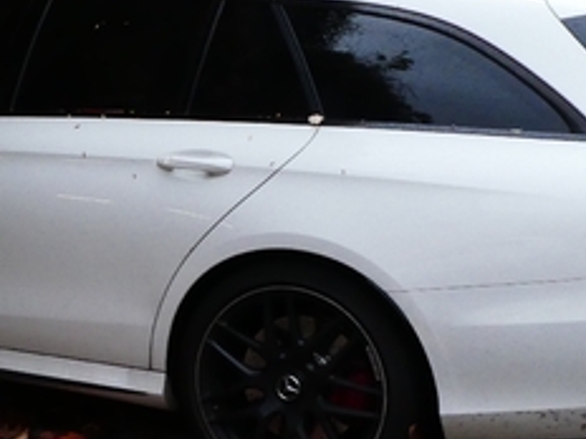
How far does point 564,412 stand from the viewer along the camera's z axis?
12.8 ft

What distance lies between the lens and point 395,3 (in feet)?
13.9

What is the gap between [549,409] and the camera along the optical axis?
391 cm

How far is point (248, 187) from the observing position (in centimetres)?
413

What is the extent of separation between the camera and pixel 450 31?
4.14m

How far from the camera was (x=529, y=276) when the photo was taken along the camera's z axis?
12.6 feet

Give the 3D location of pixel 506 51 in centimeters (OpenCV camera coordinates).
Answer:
(66, -52, 406)

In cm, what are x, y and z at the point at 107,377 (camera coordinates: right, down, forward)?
(-66, 56, 443)

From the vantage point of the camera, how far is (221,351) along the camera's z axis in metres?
4.20

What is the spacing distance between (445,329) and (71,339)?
1.37 meters

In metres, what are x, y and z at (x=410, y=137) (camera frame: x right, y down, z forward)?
(0.36, -0.26, 4.04)

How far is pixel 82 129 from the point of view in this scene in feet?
14.6

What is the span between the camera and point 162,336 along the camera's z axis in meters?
4.31
